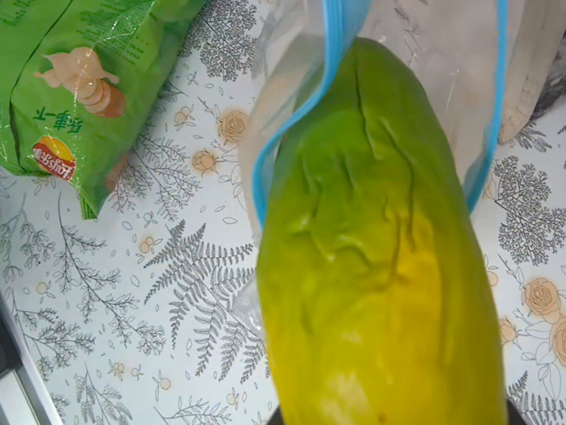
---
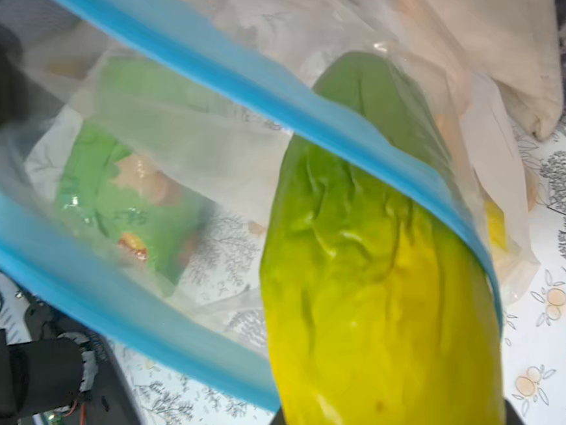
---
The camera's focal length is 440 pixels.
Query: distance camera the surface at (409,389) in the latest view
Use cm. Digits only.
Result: 7.0
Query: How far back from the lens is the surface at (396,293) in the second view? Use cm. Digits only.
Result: 7.4
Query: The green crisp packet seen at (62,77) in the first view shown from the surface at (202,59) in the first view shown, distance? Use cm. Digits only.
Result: 10.9
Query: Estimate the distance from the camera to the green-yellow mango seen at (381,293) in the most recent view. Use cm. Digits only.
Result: 7.4
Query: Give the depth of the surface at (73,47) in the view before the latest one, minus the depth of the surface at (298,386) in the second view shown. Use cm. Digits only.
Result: 29.8
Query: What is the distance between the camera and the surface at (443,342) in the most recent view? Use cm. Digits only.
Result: 7.2
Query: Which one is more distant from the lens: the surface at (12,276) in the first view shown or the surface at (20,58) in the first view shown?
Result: surface at (12,276) in the first view shown
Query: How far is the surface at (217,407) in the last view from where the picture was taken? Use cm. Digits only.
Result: 42.7
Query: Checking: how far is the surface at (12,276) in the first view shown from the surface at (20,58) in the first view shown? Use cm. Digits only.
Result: 17.7
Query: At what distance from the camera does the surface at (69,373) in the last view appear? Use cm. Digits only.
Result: 49.1
